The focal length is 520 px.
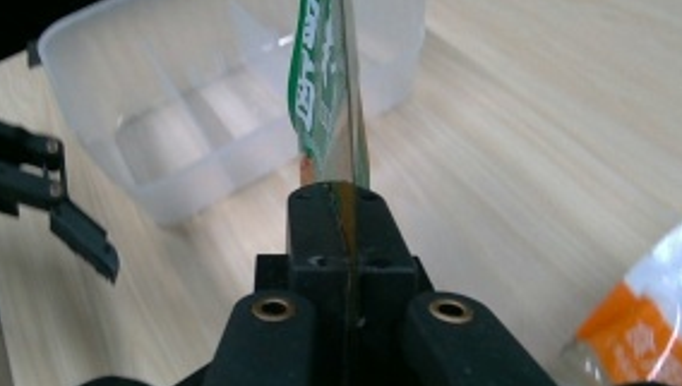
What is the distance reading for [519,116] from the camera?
0.372 meters

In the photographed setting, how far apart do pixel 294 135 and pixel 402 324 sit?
10.95 inches

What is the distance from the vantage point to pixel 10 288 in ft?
1.046

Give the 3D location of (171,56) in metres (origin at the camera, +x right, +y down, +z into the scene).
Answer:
(-0.138, -0.112, 0.410)

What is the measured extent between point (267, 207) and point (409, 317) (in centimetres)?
27.7

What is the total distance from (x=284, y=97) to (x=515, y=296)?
0.221 metres

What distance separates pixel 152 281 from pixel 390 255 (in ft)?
0.877

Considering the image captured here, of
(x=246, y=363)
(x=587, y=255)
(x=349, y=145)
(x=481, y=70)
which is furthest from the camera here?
(x=481, y=70)

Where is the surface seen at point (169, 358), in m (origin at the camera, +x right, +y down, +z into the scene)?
(-0.096, 0.092, 0.283)

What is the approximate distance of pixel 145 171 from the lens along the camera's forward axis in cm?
37.2

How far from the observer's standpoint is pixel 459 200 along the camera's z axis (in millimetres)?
333

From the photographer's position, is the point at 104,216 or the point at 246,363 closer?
the point at 246,363

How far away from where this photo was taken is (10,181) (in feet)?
0.694

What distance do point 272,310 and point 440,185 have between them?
279mm

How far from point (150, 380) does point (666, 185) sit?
314 mm

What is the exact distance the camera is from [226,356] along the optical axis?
0.198ft

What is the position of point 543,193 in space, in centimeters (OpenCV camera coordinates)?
(12.1, 0.0, 33.1)

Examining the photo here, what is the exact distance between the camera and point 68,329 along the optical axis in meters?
0.298

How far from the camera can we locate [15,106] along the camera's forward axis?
0.434 m

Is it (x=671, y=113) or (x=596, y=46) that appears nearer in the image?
(x=671, y=113)

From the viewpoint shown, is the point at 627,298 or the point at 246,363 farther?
the point at 627,298

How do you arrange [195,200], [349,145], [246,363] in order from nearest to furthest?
[246,363] < [349,145] < [195,200]

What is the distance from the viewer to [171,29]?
0.401 meters
